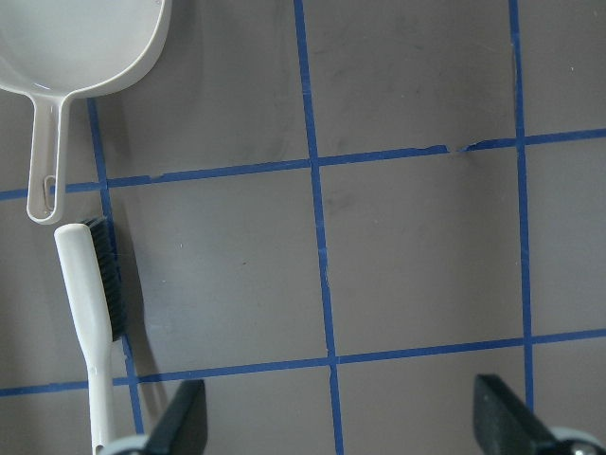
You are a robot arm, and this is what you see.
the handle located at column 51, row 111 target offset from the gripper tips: left 10.7 inches, up 5.9 inches, forward 11.9 inches
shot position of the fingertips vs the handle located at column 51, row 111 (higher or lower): lower
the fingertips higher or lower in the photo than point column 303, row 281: lower
